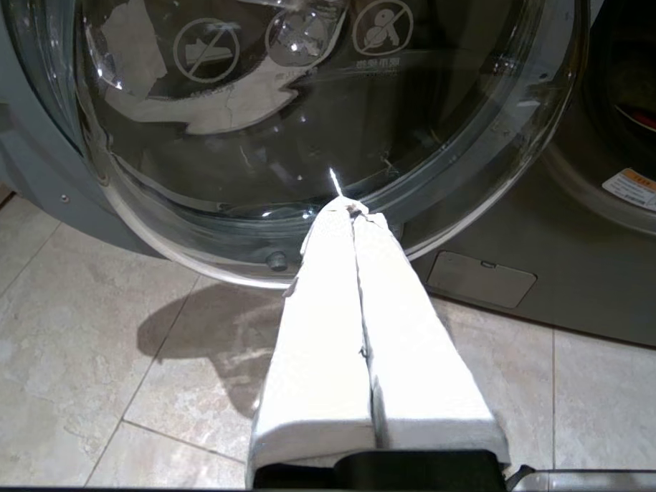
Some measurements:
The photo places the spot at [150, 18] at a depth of 13 inches.
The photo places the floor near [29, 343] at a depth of 31 inches.
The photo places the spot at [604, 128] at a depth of 22 inches.
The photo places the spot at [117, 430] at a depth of 28 inches.
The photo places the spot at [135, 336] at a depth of 31 inches.
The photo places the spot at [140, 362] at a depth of 30 inches.
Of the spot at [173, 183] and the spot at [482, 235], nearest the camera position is the spot at [173, 183].
